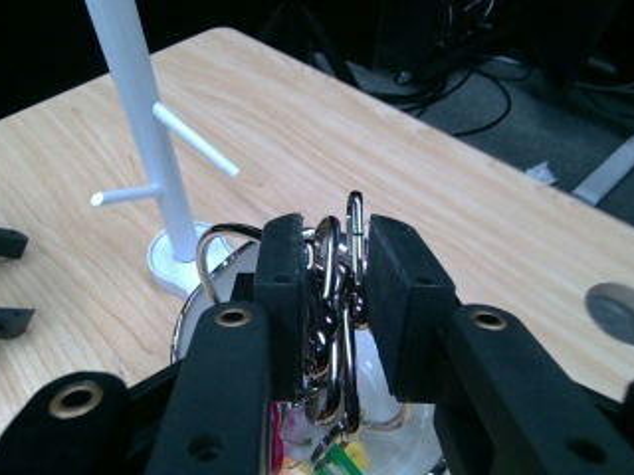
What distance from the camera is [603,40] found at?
1.737m

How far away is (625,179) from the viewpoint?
135.5 cm

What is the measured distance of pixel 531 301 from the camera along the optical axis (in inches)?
12.03

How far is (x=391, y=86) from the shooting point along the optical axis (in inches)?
64.03

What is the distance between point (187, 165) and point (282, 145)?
0.091 metres

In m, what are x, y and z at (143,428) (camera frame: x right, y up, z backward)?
(-0.026, -0.029, -0.064)

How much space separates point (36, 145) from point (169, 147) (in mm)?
262

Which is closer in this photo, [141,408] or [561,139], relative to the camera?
[141,408]

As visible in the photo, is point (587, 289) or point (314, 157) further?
point (314, 157)

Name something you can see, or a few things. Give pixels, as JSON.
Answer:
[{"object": "bowl", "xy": [397, 436]}]

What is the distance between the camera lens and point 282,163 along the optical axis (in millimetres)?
396

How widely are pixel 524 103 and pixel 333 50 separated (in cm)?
77.4

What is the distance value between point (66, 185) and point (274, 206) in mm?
190

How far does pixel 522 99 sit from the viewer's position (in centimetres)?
160.1

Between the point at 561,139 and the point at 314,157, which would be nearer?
the point at 314,157

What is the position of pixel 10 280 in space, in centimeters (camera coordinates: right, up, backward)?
(-23.0, -3.2, -31.2)

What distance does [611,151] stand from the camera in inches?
56.19

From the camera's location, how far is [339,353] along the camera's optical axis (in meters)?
0.094
